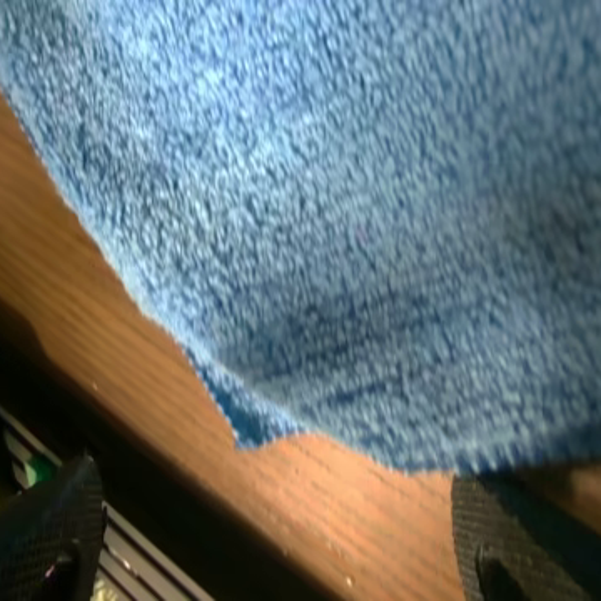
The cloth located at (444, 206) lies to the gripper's right.
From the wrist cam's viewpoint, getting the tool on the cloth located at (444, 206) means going up.
